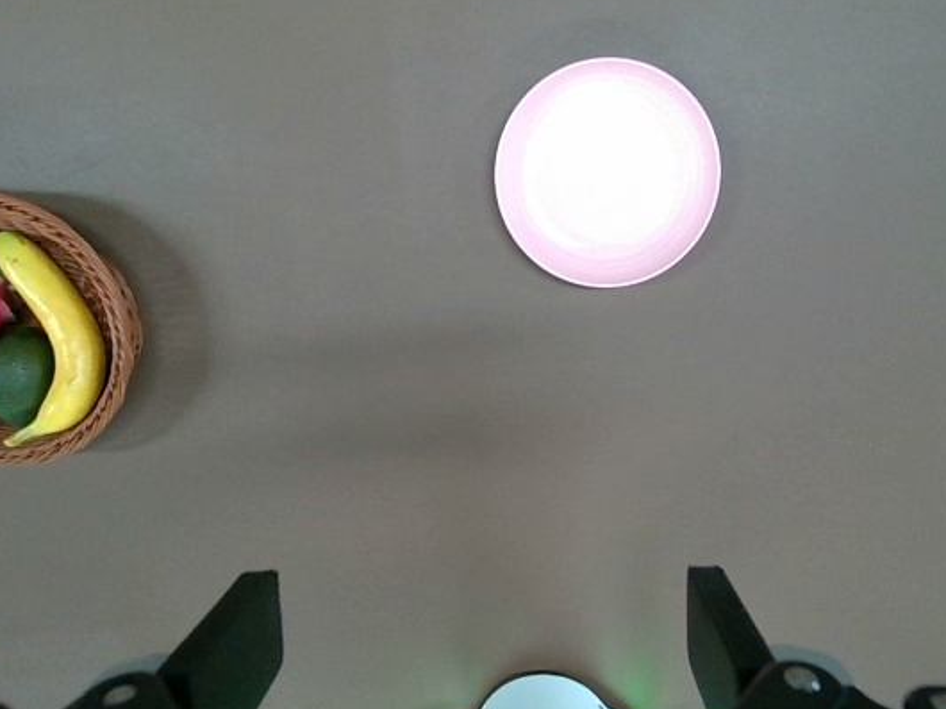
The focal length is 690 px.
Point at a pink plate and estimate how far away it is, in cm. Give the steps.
Position in the image: (607, 161)
Opposite edges: (526, 253), (688, 91)
Apparent size = sqrt((688 - 526)**2 + (253 - 91)**2) = 229 px
True size ~ 19.8 cm
Depth = focal length * true size / apparent size = 690 * 19.8 / 229 = 59.7 cm
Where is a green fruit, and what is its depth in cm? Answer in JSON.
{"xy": [20, 358], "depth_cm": 59.4}
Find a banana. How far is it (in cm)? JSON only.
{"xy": [65, 316], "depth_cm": 59.8}
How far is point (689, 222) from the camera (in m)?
0.617
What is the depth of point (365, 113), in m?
0.622
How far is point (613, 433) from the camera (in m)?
0.675
